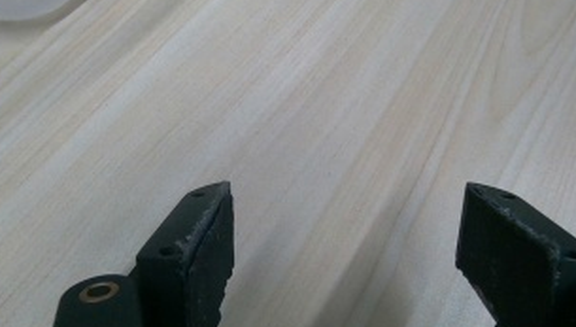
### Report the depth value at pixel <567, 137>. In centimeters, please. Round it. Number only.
15

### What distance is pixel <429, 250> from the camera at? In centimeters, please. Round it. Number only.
13

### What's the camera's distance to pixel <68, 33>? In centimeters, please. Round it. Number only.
16

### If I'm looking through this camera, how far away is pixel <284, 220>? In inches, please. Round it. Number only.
5

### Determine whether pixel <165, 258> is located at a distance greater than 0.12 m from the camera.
no

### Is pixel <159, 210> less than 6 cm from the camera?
no

